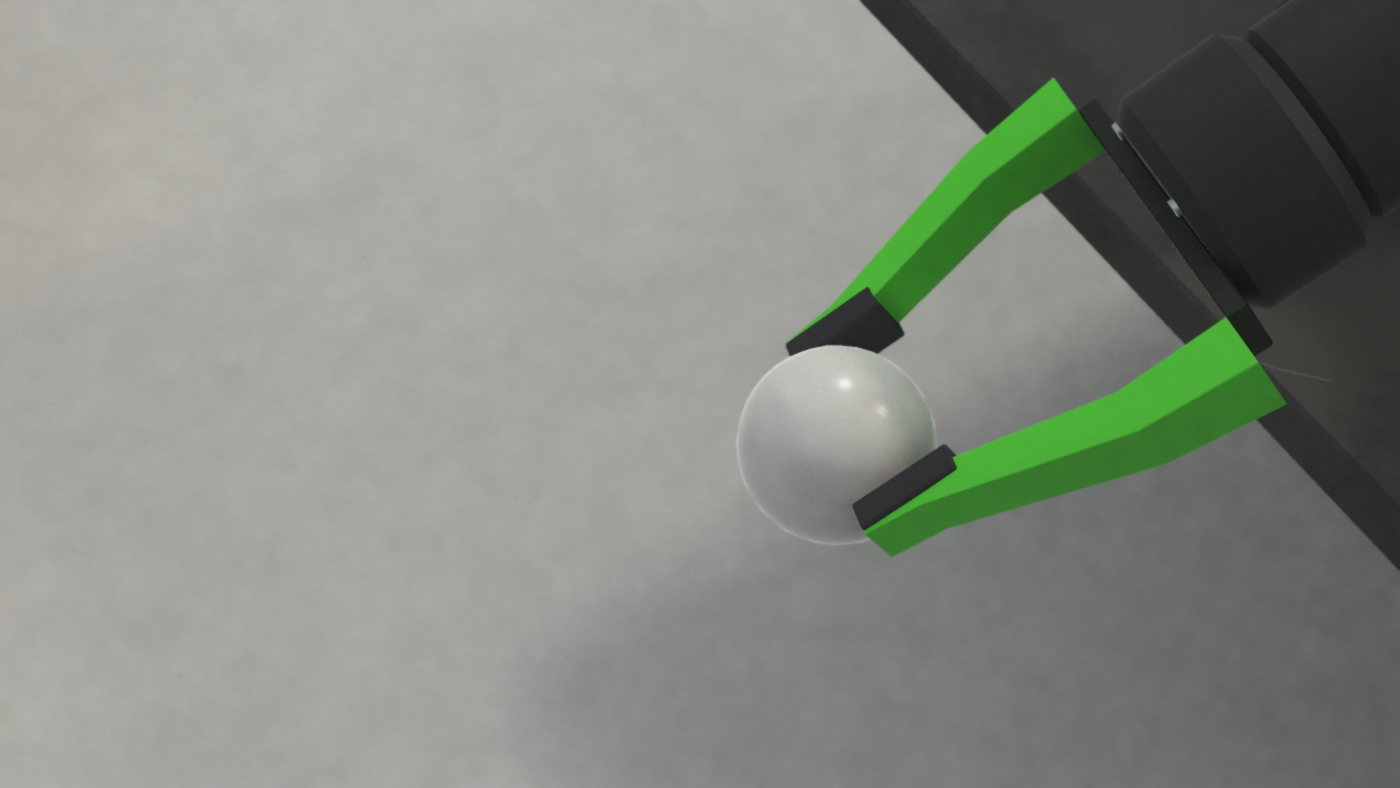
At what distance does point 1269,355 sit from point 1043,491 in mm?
276

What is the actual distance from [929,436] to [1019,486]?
0.130 ft

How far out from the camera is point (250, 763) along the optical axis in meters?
1.234

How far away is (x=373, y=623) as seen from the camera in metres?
1.294

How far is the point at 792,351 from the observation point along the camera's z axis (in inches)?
18.89

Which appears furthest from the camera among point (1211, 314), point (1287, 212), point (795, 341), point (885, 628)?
point (885, 628)

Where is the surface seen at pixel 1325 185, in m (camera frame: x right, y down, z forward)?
(0.152, -0.051, 0.394)

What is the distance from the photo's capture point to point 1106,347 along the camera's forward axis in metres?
1.419

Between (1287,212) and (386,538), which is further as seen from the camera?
(386,538)

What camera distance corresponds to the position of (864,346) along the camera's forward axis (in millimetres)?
479

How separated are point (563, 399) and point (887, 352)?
28.5 cm

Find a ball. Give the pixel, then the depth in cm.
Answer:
(829, 438), 43.5 cm

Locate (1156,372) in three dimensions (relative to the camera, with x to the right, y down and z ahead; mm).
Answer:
(112, -5, 400)

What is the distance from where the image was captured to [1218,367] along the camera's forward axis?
0.390 m

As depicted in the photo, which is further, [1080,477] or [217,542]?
[217,542]

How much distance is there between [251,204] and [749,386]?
511 millimetres

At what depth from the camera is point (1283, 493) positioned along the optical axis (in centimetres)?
133.7

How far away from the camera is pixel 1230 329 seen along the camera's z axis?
1.289 ft
